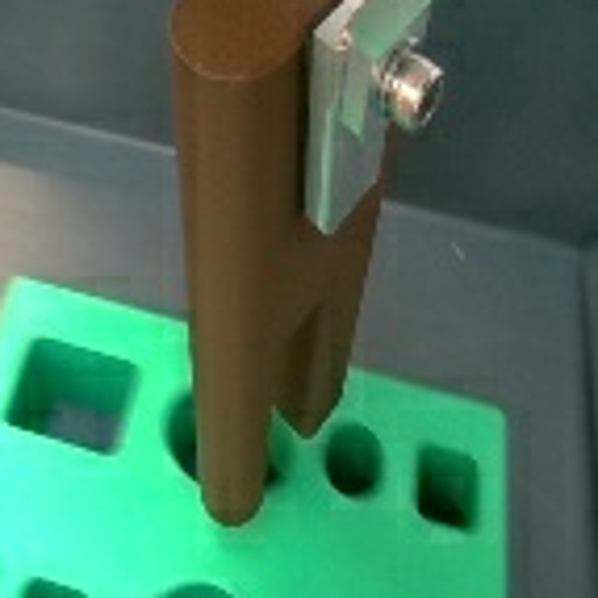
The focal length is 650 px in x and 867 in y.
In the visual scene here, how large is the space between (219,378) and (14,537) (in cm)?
13.5

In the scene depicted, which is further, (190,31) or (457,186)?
(457,186)

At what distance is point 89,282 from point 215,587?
16.5 cm

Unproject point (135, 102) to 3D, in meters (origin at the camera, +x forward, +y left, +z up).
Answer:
(0.394, 0.101, 0.091)

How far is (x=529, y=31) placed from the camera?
1.099 feet

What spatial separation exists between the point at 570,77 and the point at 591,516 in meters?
0.166

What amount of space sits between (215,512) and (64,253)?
190 millimetres

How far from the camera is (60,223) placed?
376 mm

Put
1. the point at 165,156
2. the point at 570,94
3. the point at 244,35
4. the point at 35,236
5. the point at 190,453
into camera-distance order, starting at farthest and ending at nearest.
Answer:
1. the point at 165,156
2. the point at 35,236
3. the point at 570,94
4. the point at 190,453
5. the point at 244,35

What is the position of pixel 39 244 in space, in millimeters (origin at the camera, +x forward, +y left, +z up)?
(369, 151, 24)

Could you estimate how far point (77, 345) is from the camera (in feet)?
0.949

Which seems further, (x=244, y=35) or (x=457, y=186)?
(x=457, y=186)

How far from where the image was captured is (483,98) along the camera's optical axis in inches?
14.16

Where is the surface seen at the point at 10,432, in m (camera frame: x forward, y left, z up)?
(0.269, 0.122, -0.043)

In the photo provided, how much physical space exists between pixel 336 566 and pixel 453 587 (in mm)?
46

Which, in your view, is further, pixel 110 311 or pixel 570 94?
pixel 570 94

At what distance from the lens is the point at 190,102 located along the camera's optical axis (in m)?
0.113

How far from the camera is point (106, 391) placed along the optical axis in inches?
12.09

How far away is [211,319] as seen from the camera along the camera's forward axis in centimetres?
15.3

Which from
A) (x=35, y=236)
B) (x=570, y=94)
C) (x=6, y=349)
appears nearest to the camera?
(x=6, y=349)

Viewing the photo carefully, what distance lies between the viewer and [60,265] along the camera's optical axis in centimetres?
36.4

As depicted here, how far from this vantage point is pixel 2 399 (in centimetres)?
27.5

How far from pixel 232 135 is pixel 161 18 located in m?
0.272
